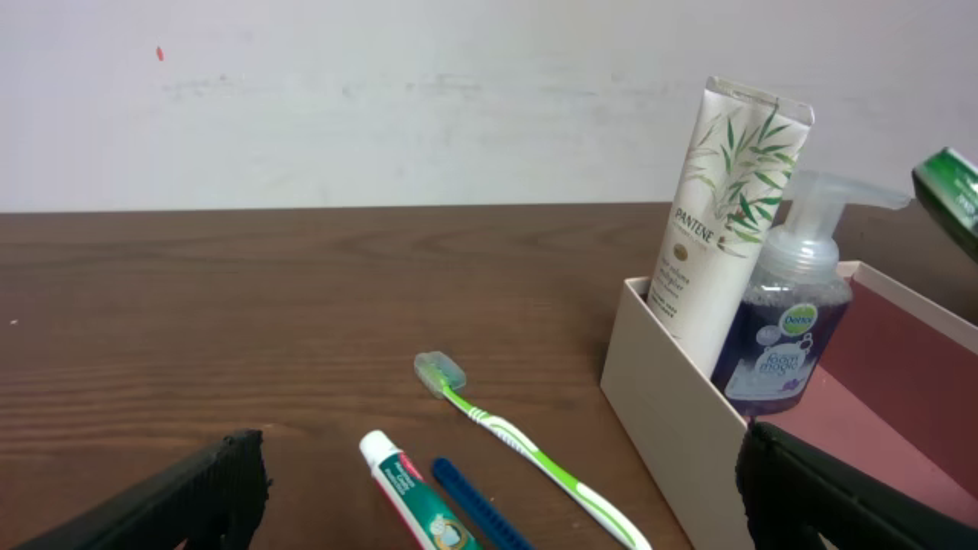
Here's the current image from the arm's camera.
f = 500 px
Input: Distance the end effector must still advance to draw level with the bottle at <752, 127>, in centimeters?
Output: 16.5 cm
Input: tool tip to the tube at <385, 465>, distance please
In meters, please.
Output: 0.193 m
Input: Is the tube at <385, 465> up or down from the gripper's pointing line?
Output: down
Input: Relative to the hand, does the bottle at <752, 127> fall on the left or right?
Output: right
